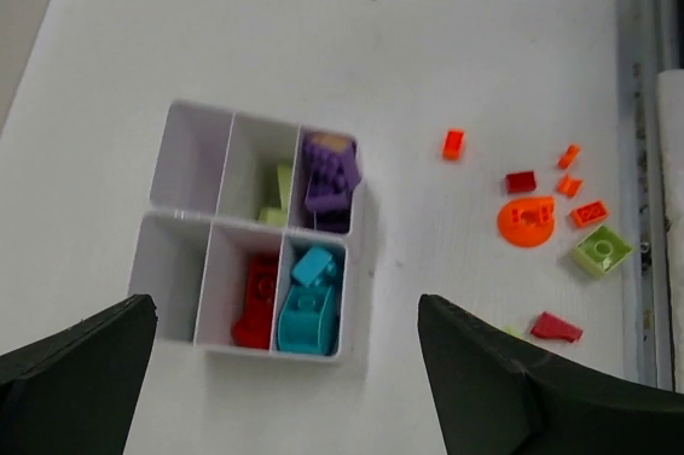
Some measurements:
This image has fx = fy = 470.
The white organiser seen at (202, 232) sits 24.6 centimeters from the gripper's fingertips.
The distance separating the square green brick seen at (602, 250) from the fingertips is 34.6 centimeters.
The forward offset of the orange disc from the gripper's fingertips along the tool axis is 20.3 centimeters.
